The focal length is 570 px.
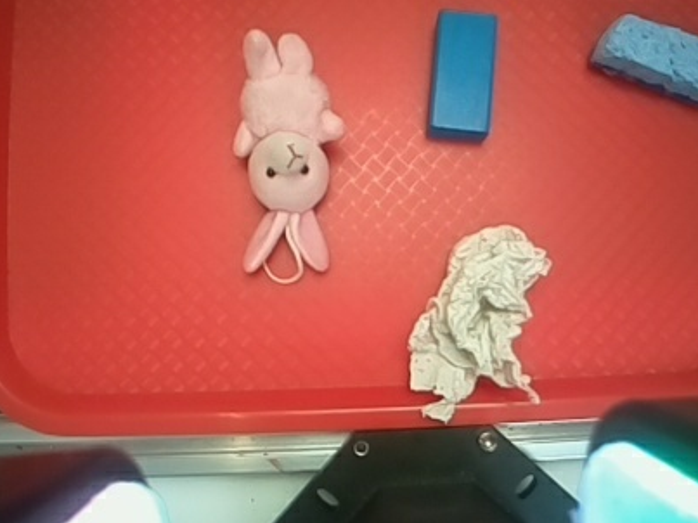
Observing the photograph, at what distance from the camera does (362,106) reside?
289 millimetres

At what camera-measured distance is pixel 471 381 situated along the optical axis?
0.848ft

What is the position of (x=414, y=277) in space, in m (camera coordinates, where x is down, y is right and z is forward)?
(0.008, 0.032, 0.279)

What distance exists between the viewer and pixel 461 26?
0.906 feet

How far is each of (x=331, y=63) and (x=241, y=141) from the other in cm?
6.4

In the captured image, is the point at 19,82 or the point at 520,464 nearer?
the point at 520,464

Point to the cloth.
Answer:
(482, 322)

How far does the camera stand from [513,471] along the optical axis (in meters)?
0.257

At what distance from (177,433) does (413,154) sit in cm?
17.5

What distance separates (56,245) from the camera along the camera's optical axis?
0.946 ft

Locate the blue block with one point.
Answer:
[463,75]

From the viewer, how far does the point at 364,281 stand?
0.280 meters

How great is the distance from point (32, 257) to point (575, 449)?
287 mm

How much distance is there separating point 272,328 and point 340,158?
0.090 metres

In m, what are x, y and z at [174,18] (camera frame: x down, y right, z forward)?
(-0.125, -0.090, 0.298)

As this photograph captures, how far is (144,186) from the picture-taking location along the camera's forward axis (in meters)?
0.289

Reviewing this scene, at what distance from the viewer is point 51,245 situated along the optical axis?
289 mm
